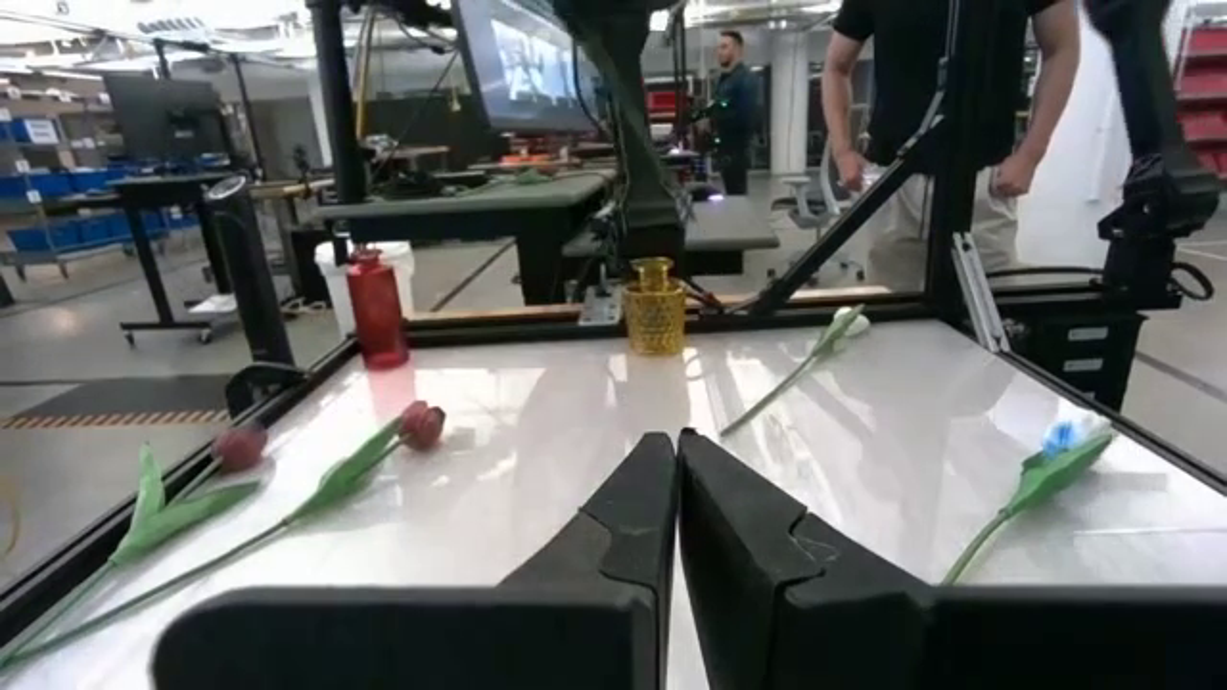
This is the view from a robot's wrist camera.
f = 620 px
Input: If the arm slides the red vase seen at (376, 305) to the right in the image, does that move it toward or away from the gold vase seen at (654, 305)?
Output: toward
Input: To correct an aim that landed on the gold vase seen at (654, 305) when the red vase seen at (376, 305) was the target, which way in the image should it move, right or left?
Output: left
